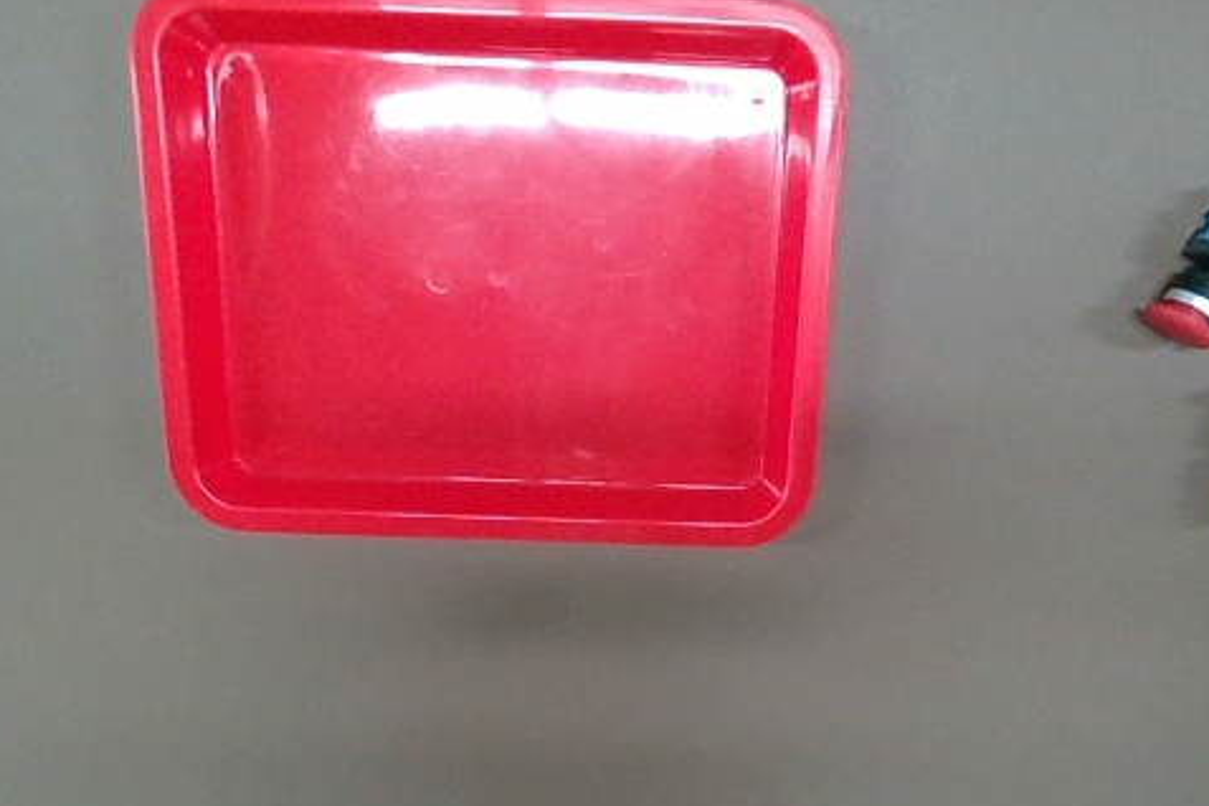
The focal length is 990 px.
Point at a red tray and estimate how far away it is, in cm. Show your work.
Pixel: (492, 244)
Endpoints: (152, 249), (830, 277)
Apparent size = √((830 - 152)² + (277 - 249)²) = 679 px
Real size ≈ 33.1 cm
Distance from the camera = focal length · real size / apparent size = 990 · 33.1 / 679 = 48.3 cm
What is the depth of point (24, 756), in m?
0.59
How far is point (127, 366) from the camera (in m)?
0.52
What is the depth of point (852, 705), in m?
0.58
